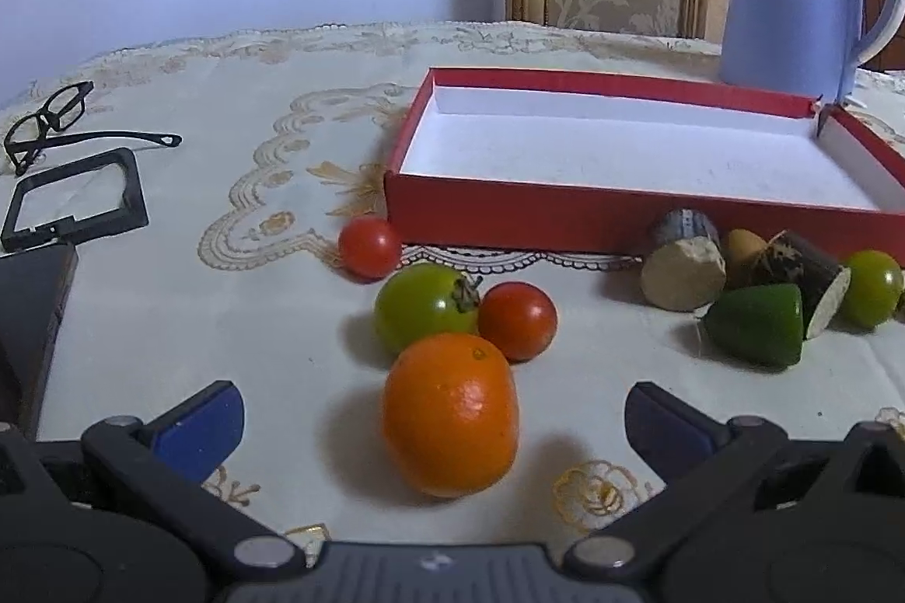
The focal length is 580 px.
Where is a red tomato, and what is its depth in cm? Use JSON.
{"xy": [516, 319], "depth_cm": 19.2}
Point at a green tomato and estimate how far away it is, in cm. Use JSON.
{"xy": [425, 306], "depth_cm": 18.6}
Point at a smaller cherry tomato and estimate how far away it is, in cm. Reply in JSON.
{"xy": [368, 248], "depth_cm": 23.8}
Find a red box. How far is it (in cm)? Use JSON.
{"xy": [608, 228], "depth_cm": 24.8}
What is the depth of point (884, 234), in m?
0.230
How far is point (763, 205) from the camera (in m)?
0.230
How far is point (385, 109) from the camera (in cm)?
43.2
